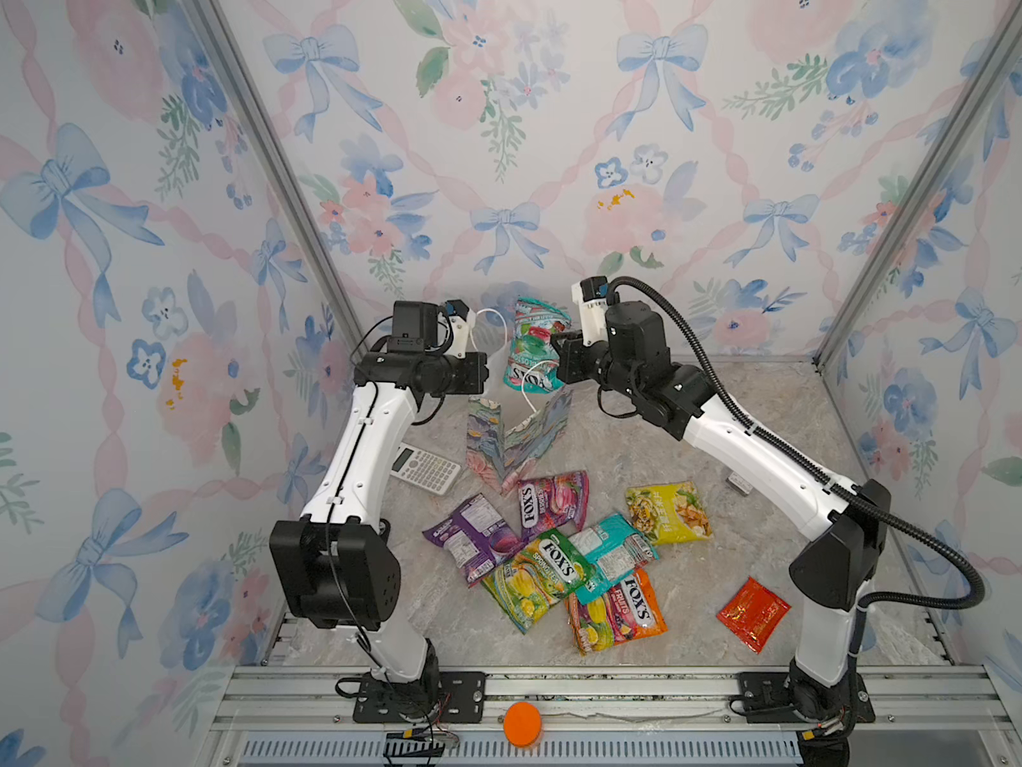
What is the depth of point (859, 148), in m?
0.873
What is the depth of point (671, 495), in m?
0.958
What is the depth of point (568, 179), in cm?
92.4
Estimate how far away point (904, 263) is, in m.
0.985
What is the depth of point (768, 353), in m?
1.269
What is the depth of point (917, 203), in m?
0.912
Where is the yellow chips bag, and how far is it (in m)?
(671, 512), 0.941 m
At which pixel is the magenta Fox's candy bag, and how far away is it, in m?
(556, 501), 0.927 m
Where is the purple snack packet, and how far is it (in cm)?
(476, 536), 89.1 cm
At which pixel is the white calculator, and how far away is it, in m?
(416, 466), 1.008 m
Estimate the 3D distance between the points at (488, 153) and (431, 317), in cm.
41.7
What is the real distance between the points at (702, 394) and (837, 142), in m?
0.648
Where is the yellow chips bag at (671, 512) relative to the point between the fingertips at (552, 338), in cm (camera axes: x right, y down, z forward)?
23.0, 31.7, 18.0
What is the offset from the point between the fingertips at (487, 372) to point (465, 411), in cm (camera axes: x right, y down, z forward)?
-3.4, 6.9, -1.7
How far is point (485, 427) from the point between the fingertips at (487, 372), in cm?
10.1
